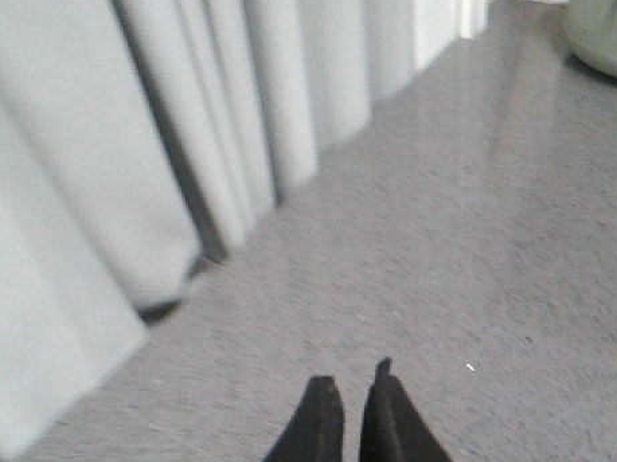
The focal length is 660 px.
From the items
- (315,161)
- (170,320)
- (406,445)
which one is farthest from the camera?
(315,161)

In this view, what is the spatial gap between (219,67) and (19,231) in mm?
226

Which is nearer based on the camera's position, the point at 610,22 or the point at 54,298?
the point at 54,298

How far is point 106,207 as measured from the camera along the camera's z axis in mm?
493

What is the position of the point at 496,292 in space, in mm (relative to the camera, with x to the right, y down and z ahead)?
(144, 47, 500)

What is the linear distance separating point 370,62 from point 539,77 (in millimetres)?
204

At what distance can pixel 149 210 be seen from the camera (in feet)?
1.729

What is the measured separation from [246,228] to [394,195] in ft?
0.463

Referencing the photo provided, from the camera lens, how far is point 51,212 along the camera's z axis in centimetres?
41.0

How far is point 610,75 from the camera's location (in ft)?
2.457

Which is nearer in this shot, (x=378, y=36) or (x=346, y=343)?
(x=346, y=343)

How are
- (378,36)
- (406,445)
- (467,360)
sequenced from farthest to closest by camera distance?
1. (378,36)
2. (467,360)
3. (406,445)

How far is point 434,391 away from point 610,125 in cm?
39.6

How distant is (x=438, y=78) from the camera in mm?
798

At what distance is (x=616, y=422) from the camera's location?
1.304 feet

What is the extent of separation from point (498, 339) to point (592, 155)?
0.891ft

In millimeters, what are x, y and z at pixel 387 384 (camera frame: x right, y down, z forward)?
(13, 25, 109)

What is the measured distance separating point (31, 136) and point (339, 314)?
24.1 centimetres

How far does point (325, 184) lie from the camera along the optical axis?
0.646 m

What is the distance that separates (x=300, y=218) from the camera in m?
0.606

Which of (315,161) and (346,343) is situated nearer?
(346,343)

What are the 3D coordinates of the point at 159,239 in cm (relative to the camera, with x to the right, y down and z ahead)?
(-12.1, 0.7, 54.9)

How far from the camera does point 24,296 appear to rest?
1.324 feet
